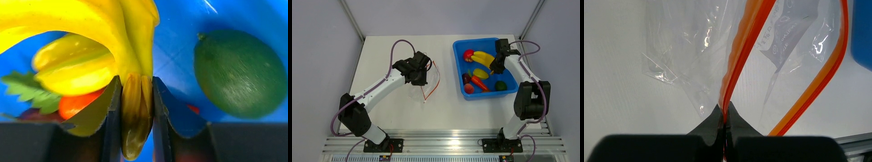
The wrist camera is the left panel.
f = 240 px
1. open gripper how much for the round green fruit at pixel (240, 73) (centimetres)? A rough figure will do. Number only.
7
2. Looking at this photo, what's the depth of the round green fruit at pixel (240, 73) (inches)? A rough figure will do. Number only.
7
